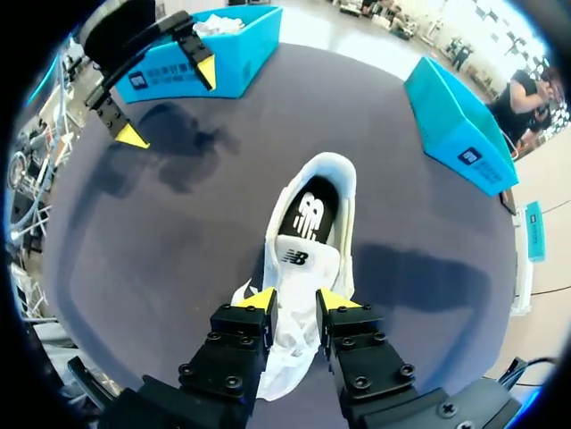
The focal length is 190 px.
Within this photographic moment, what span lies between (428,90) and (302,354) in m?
0.563

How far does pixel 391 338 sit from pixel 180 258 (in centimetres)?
34.1

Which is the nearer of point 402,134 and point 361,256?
point 361,256

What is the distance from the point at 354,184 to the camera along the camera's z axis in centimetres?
15.8

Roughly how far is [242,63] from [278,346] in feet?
1.312

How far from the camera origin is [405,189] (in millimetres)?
299

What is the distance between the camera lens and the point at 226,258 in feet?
0.756

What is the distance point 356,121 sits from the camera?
1.054 ft

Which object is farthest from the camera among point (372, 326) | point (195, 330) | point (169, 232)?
point (169, 232)

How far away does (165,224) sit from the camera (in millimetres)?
227

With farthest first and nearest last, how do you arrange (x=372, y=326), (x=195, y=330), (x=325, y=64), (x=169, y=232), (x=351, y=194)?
(x=325, y=64) > (x=169, y=232) > (x=195, y=330) > (x=351, y=194) > (x=372, y=326)

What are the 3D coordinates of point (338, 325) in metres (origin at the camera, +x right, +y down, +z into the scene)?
(0.018, 0.046, 0.072)

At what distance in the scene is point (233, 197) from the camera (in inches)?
9.88

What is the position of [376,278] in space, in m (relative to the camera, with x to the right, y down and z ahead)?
(0.117, 0.087, 0.253)

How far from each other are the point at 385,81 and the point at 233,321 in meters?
0.617

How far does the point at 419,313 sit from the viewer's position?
0.811ft

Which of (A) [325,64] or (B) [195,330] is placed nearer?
(B) [195,330]

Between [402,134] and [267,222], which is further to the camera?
[402,134]

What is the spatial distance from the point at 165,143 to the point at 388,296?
45.5 cm

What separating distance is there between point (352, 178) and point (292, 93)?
0.280 m

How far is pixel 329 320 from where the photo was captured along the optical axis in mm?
77

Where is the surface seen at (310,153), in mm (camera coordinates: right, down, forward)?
(21, -106, 285)

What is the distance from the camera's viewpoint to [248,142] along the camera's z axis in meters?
0.275
